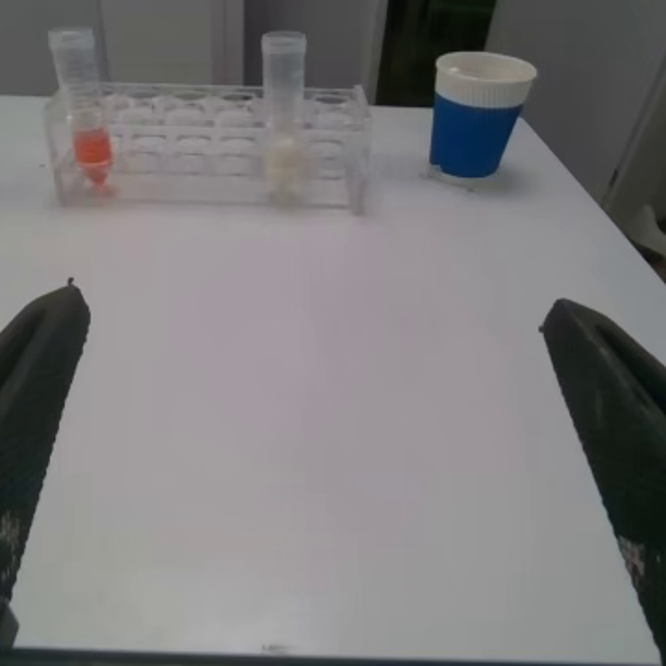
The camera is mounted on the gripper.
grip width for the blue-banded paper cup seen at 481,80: 6.3 cm
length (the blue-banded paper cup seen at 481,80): 10.2 cm
